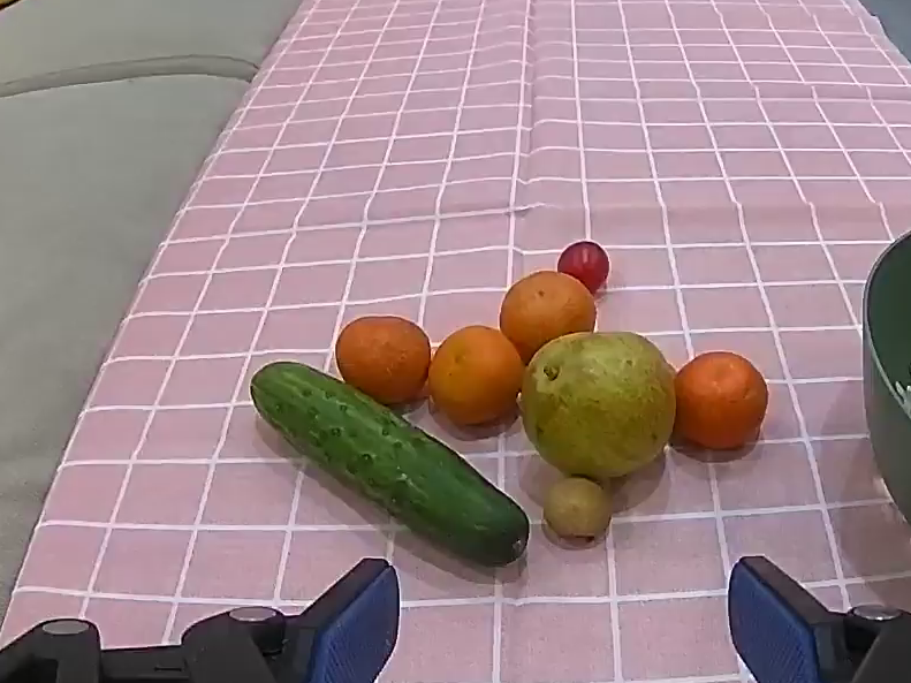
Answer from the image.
will need to grip the cucumber, how wide is it
Answer:
I'd put it at 3.5 centimetres.
